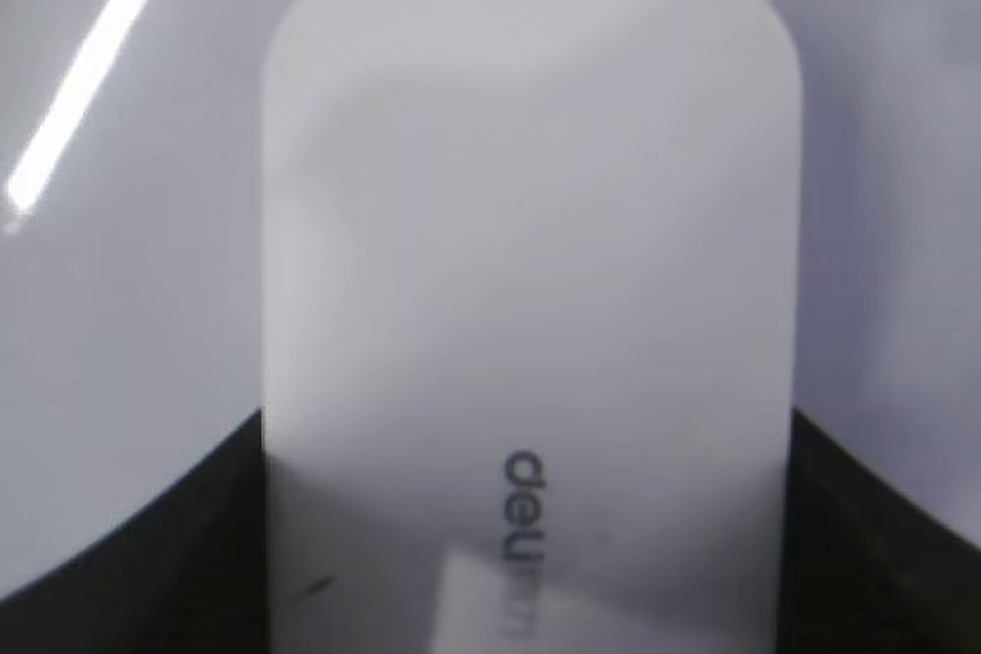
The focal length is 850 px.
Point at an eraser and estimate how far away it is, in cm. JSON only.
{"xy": [525, 237], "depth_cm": 9.3}
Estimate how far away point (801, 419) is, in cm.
10.8
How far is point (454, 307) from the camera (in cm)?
9.3
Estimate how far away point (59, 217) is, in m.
0.148
